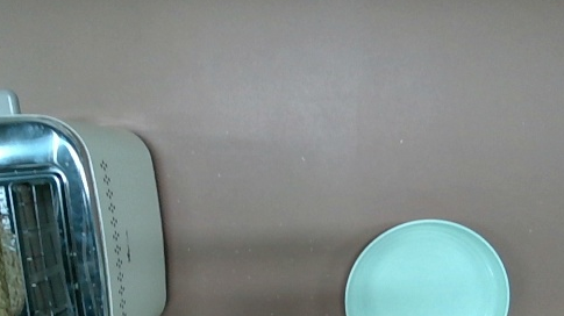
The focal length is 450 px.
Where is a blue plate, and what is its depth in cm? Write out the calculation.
Pixel: (427, 285)
Opposite edges: (345, 298), (508, 298)
Size in pixels = 508 - 345 = 163 px
Real size ≈ 19.9 cm
Depth = focal length * real size / size in pixels = 450 * 19.9 / 163 = 54.9 cm
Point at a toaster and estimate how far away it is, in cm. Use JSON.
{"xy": [71, 188], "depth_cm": 37.9}
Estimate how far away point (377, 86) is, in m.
0.54
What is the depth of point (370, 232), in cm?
56.0
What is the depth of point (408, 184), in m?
0.55
